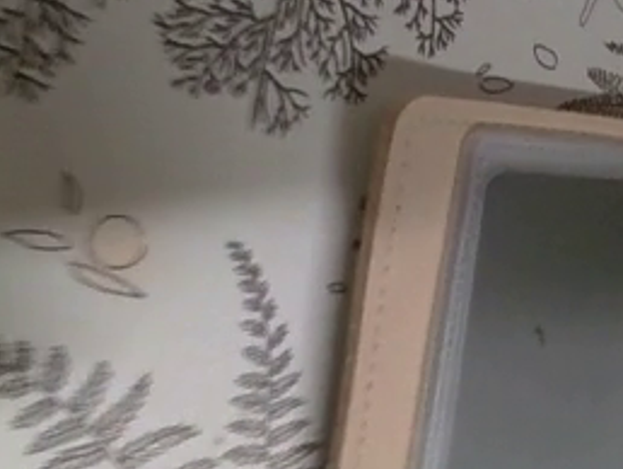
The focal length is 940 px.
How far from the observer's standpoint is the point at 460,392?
0.467 ft

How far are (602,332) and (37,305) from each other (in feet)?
0.292

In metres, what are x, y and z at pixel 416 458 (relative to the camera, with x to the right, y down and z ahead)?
(0.016, 0.034, 0.143)

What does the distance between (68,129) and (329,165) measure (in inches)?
1.42

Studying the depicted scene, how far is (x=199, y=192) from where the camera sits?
0.126 metres

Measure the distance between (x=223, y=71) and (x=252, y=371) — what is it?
42 millimetres

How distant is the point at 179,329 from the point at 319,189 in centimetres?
2.7

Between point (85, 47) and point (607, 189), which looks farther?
point (607, 189)

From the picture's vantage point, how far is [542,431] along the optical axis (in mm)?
152

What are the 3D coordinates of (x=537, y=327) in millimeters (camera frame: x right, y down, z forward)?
(36, 15, 146)

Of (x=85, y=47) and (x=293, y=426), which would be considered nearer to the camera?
(x=85, y=47)

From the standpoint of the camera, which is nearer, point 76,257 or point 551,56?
point 76,257

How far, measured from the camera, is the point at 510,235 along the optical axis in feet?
0.457

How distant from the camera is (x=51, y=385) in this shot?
123 mm

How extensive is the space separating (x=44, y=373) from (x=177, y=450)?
0.88 inches

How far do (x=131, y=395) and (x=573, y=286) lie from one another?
0.070 m

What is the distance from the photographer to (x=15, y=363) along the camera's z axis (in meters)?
0.120

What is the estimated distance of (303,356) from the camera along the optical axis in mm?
139

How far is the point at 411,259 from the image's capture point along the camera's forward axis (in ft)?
0.451

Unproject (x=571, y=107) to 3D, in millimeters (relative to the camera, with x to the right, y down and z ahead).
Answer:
(43, -21, 152)

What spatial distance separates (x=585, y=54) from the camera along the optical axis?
0.492 ft
